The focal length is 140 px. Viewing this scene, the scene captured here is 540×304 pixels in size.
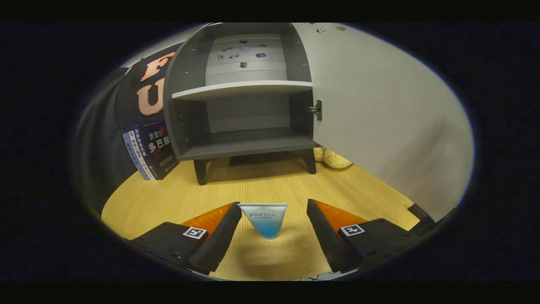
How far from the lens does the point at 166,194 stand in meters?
0.319

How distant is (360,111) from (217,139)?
0.484 meters

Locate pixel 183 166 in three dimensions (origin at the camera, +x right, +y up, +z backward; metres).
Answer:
(-0.379, -0.046, -0.495)

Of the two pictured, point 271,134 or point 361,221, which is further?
point 271,134

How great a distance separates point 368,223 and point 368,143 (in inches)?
7.00

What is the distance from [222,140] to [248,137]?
10.2 cm

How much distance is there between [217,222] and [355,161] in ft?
0.846

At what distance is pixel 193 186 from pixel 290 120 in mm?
561

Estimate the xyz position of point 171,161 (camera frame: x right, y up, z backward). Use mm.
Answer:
(-433, -18, -476)

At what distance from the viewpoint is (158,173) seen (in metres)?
0.385

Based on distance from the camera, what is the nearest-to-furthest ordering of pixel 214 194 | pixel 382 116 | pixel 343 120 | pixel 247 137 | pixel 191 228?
1. pixel 191 228
2. pixel 382 116
3. pixel 343 120
4. pixel 214 194
5. pixel 247 137

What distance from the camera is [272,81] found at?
30.3cm

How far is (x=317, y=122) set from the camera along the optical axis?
1.155 feet

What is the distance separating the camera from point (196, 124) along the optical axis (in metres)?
0.447

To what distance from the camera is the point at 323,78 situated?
0.867 feet

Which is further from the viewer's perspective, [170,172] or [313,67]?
[170,172]

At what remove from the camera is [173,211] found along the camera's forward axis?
0.261 metres

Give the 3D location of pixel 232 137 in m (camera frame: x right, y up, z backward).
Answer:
(-0.157, 0.087, -0.514)

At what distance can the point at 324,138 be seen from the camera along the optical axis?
1.103 ft

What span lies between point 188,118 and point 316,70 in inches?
16.47

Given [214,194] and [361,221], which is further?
[214,194]

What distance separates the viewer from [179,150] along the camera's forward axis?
0.324 meters

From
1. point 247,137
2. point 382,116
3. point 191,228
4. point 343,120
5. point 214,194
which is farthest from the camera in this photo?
point 247,137
